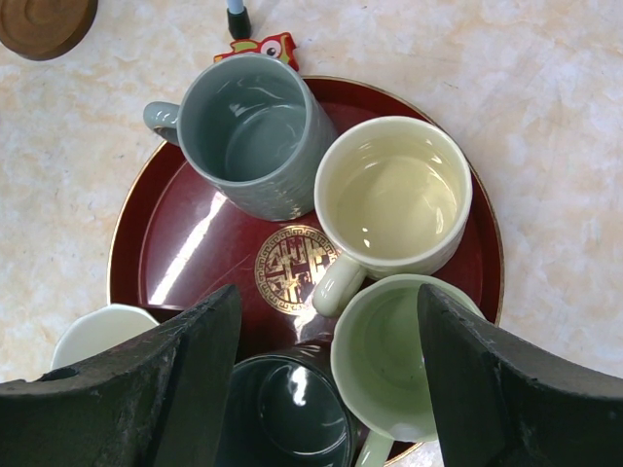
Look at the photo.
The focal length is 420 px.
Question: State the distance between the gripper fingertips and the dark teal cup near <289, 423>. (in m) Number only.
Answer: 0.197

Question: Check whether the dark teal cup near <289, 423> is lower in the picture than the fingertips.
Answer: yes

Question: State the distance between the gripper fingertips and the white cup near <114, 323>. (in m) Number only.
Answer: 0.149

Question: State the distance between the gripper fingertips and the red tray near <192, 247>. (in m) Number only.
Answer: 0.237

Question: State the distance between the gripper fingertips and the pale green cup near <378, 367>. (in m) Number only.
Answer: 0.127

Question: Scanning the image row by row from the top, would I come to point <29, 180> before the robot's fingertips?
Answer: yes

